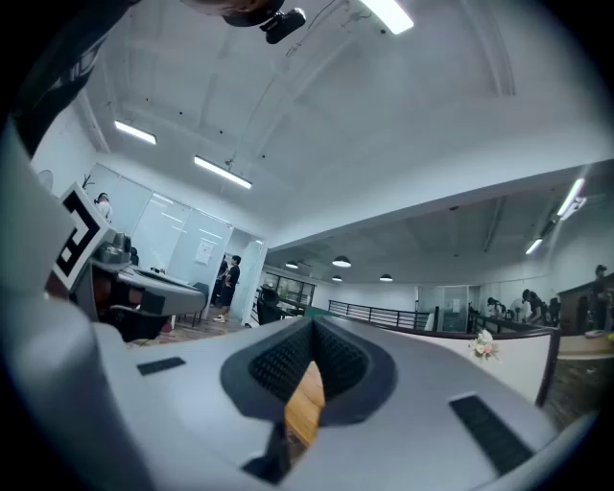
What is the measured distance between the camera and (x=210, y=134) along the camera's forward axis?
2.236 metres

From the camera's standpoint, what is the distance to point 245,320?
3143 millimetres

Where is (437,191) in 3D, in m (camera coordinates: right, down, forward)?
(1.201, -0.503, 1.089)

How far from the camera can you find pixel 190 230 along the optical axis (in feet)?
8.831

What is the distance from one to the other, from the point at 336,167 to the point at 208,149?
293.2 centimetres

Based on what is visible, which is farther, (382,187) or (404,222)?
(404,222)

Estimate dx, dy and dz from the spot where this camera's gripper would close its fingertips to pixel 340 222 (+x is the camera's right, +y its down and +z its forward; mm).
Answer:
(397, -364, 1947)

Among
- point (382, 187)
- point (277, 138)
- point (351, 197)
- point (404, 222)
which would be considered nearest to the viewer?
point (382, 187)

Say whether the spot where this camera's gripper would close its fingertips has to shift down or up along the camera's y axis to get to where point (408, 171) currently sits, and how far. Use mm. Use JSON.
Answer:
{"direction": "up", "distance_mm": 908}

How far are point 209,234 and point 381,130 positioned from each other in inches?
161.53

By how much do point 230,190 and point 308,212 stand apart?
222.2 centimetres

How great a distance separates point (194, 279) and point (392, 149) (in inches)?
174.34

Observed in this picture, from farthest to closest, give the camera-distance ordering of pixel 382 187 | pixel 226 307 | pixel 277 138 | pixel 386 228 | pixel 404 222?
1. pixel 386 228
2. pixel 404 222
3. pixel 226 307
4. pixel 277 138
5. pixel 382 187

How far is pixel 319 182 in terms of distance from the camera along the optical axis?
294.9cm

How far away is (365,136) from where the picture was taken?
2.111 m

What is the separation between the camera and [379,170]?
70.11 inches

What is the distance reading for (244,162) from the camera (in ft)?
9.563

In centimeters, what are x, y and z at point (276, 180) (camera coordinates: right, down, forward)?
(-89.7, -154.7, 333.3)

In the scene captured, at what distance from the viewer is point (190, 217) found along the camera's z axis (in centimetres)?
271.0

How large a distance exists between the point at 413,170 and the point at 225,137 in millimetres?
3424

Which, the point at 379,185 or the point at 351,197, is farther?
the point at 351,197

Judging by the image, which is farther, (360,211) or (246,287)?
(246,287)

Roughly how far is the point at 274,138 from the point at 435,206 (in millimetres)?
2888

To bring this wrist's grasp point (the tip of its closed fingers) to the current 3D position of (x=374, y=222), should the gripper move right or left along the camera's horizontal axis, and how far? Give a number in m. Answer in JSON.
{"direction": "right", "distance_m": 0.774}

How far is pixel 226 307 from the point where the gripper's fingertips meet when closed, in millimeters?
4493

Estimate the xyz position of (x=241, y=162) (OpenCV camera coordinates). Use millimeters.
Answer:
(-1687, -1901, 2922)

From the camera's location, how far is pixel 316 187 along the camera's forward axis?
118.78 inches
